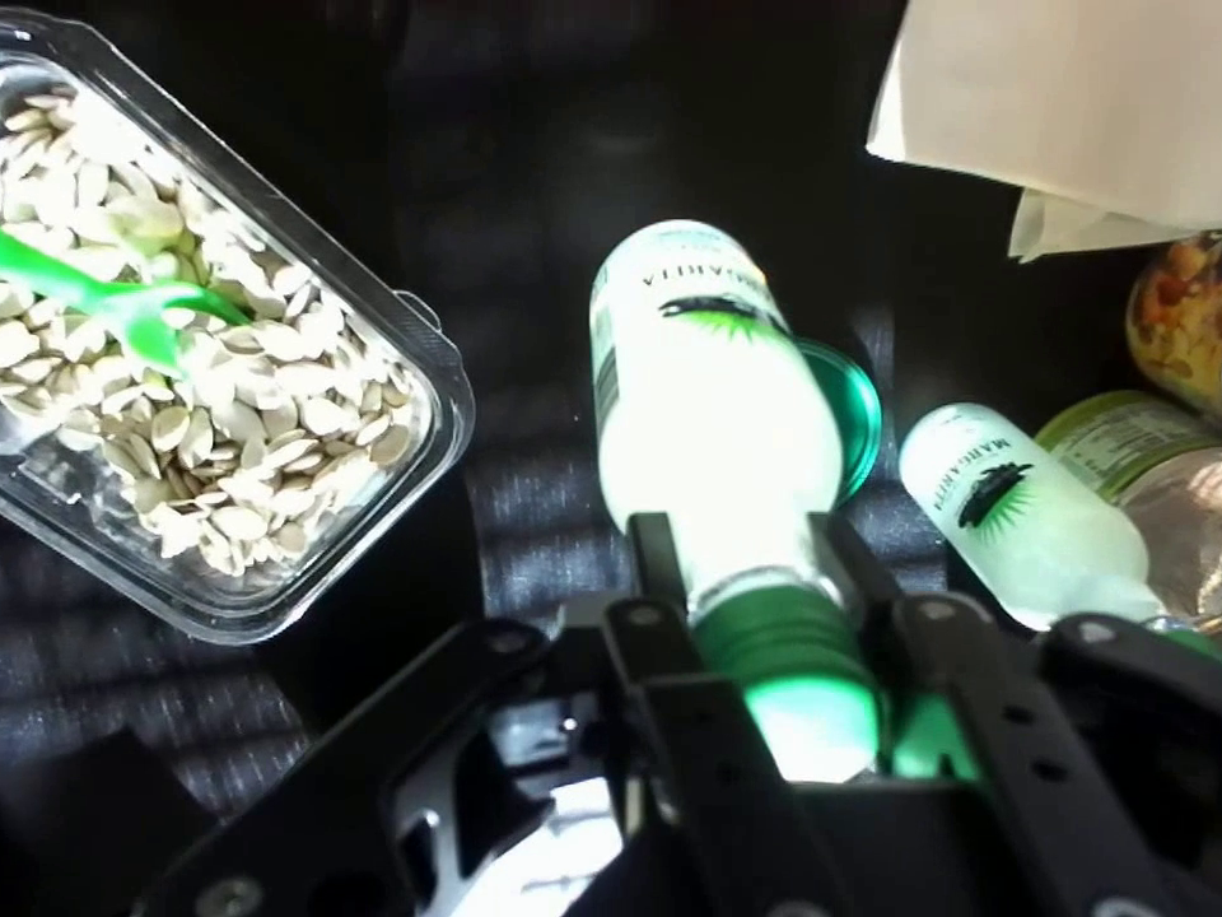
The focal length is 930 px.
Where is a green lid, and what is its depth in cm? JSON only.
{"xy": [843, 380], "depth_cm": 37.7}
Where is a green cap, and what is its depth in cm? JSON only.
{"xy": [775, 638], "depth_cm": 13.3}
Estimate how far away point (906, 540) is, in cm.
42.0
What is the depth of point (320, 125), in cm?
33.5
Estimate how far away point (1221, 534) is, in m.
0.353
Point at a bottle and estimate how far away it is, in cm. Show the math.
Location: (1053, 545)
Edge pixels: (976, 575), (1084, 485)
Size in the image = sqrt((1084 - 976)**2 + (575 - 485)**2) = 141 px
Physical size ~ 4.7 cm
Distance from the camera = focal length * physical size / size in the image = 930 * 4.7 / 141 = 31.0 cm
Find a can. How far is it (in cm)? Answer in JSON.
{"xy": [1211, 498], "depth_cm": 34.5}
